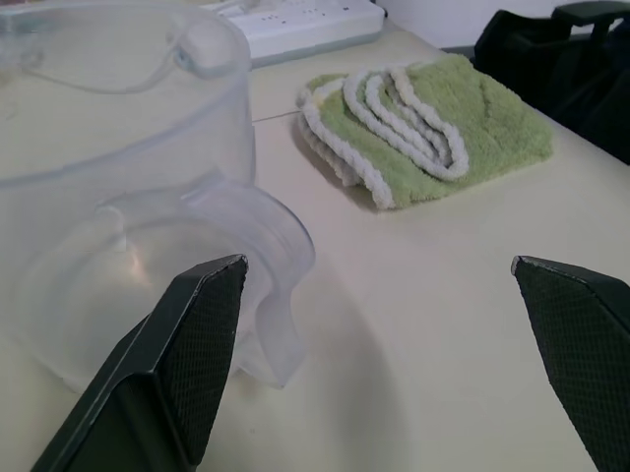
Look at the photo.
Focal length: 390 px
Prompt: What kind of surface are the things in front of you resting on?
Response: They are resting on a smooth, pale, off-white tabletop.

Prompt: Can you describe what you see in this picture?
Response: A clear plastic container stands on a pale surface near a folded green cloth with white trim, with a white power strip and something black behind and two dark gripper fingers in the foreground.

Prompt: Farther one, the spot at pixel x=445, y=93 or the spot at pixel x=440, y=158?
Response: Between the spot at pixel x=445, y=93 and the spot at pixel x=440, y=158, the object deeper in the scene is the spot at pixel x=445, y=93.

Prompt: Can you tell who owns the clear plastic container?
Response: No, I can't tell from the photo.

Prompt: Compared to the spot at pixel x=360, y=162, how much farther from the lens is the spot at pixel x=487, y=88?
Response: Seen from the camera, the spot at pixel x=487, y=88 lies further off than the spot at pixel x=360, y=162 by about 7.0 cm.

Prompt: How far away does the spot at pixel x=321, y=444 sit from the point where this was shot?
Response: The distance from the camera to the spot at pixel x=321, y=444 comes out to 13.4 cm.

Prompt: What distance separates the folded green towel located at x=423, y=129 from the camera?
Response: In camera coordinates, the folded green towel located at x=423, y=129 has a depth of 24.5 cm.

